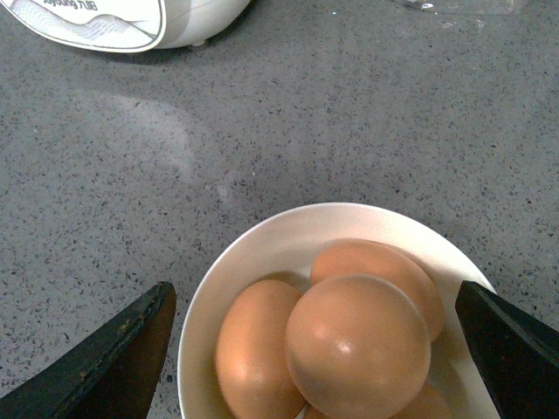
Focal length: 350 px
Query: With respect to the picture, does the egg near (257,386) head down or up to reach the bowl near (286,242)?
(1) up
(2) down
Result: 1
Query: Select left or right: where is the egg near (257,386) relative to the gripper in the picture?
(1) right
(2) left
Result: 2
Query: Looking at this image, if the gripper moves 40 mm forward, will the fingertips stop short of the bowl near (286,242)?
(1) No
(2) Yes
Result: 2
